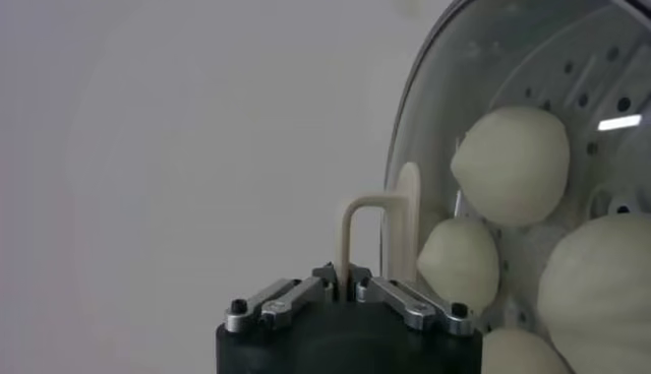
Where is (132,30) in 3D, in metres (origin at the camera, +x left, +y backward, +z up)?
(0.277, -0.471, 0.224)

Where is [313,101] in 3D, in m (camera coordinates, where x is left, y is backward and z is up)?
(0.020, -0.489, 0.127)

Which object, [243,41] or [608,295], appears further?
[243,41]

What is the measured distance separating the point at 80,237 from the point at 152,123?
0.203 m

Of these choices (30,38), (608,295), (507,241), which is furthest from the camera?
(30,38)

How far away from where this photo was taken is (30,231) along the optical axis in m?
0.494

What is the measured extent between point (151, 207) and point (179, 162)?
82 millimetres

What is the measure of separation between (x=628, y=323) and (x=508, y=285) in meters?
0.137

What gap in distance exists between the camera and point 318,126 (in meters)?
0.495

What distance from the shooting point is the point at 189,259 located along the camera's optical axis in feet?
1.678

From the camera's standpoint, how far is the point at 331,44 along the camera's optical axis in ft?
1.590

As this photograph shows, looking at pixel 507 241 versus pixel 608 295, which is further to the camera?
pixel 507 241

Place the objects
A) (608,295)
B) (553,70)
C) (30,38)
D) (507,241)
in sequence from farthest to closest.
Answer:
(30,38)
(507,241)
(553,70)
(608,295)

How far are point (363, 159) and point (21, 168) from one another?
502 mm

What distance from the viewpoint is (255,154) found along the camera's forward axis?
0.501m

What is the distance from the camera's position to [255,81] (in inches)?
19.04

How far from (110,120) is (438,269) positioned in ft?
1.601

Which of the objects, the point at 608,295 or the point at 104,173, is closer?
the point at 608,295

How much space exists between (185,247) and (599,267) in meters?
0.503

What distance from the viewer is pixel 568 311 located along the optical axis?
0.136 metres

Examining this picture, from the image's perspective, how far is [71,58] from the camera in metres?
0.472

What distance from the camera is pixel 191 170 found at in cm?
49.6

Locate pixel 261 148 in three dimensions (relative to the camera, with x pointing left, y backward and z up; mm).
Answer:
(97, -499, 59)
